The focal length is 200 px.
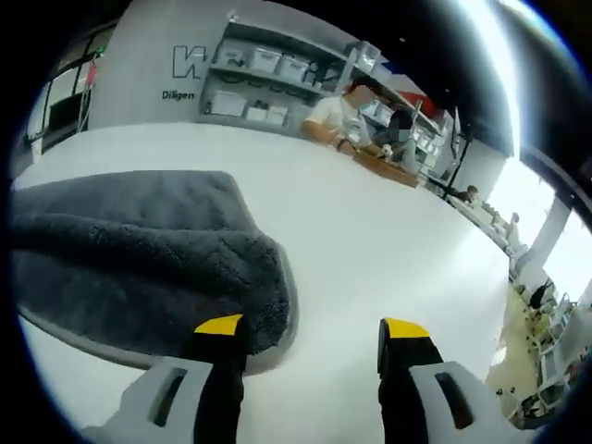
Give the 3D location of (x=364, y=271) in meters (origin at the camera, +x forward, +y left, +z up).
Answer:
(0.215, -0.067, -0.047)

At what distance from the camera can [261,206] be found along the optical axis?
0.875 feet

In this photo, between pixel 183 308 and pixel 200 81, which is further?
pixel 200 81

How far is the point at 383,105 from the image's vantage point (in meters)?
2.349

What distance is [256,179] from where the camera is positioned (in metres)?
0.343

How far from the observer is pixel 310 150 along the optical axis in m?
0.833

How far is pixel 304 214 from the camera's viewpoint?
0.943 ft

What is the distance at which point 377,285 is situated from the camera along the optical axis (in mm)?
200

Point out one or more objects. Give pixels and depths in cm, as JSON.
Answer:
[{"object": "towel", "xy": [139, 254], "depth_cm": 10.6}]

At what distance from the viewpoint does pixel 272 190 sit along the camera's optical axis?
0.325 meters

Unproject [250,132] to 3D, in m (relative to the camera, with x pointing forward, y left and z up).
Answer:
(0.821, 0.266, 0.464)

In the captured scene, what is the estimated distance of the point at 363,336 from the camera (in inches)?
5.51

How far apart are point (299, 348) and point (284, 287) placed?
1.87 inches

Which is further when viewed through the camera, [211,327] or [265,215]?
[265,215]

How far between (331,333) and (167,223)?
18.8cm

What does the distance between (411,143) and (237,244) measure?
1.871m

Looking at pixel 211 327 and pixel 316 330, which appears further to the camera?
pixel 316 330

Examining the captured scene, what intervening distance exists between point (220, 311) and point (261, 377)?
5.4 cm
